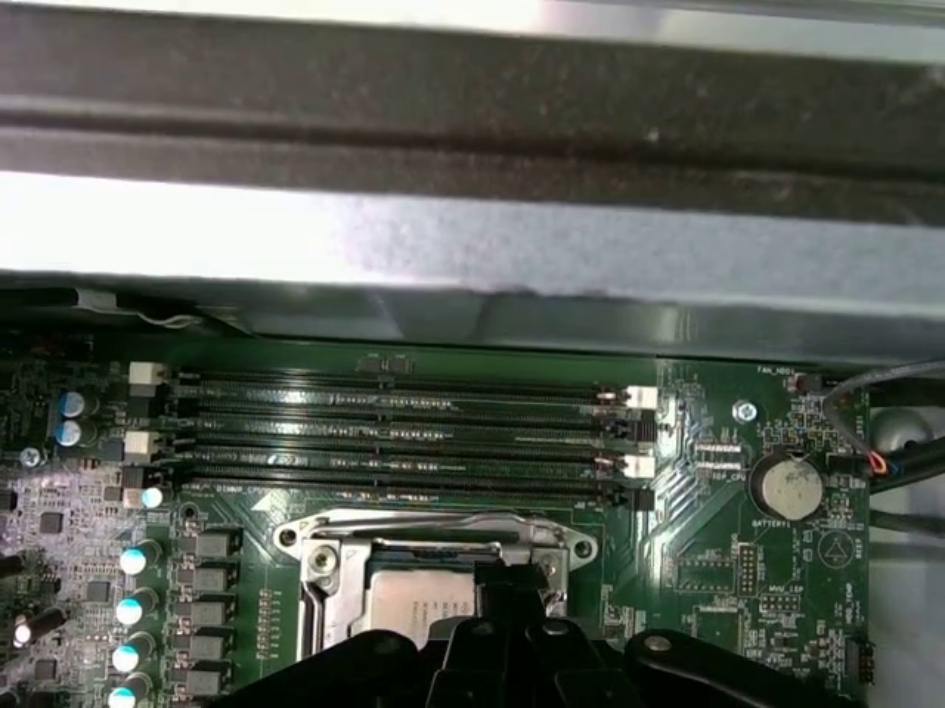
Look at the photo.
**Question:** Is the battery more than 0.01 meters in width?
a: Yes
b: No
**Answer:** a

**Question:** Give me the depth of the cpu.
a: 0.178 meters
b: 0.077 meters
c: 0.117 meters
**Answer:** a

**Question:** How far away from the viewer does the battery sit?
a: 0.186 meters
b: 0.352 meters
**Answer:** a

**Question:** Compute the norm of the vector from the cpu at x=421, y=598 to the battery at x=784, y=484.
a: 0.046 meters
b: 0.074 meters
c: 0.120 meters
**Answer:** c

